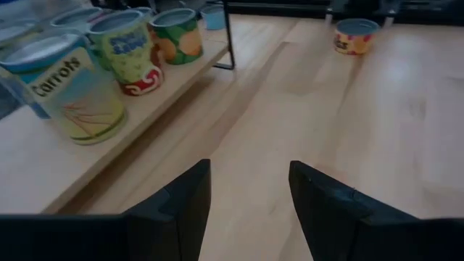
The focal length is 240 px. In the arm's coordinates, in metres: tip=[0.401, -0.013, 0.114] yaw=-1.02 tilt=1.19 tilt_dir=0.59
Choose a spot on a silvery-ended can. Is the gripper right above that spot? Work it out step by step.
Silvery-ended can: at (52, 61)
Going straight down, the gripper lands: below the image
Error right in the image ≈ -0.158 m
Error up in the image ≈ 0.112 m
Image right, in the arm's axes = (cos(yaw), sin(yaw)) = (cos(-1.02), sin(-1.02)) = (0.523, -0.852)
Image up, in the arm's axes = (-sin(yaw), cos(yaw)) = (0.852, 0.523)
Move = error right × image right + error up × image up = -0.158 × (0.523, -0.852) + 0.112 × (0.852, 0.523) = (0.013, 0.193) m
Target = tip + move = (0.401, -0.013) + (0.013, 0.193) = (0.414, 0.180) m
Distance to move = √(0.013² + 0.193²) = 0.193 m
Lined up (within 0.02 m)? 0.193 ≥ 0.02, so no
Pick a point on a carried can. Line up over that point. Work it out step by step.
Carried can: at (18, 31)
Going straight down, the gripper lands: below the image
Error right in the image ≈ -0.235 m
Error up in the image ≈ 0.184 m
Image right, in the arm's axes = (cos(yaw), sin(yaw)) = (cos(-1.02), sin(-1.02)) = (0.523, -0.852)
Image up, in the arm's axes = (-sin(yaw), cos(yaw)) = (0.852, 0.523)
Move = error right × image right + error up × image up = -0.235 × (0.523, -0.852) + 0.184 × (0.852, 0.523) = (0.034, 0.296) m
Target = tip + move = (0.401, -0.013) + (0.034, 0.296) = (0.435, 0.283) m
Distance to move = √(0.034² + 0.296²) = 0.298 m
Lined up to begin with (within 0.02 m)? 0.298 ≥ 0.02, so no
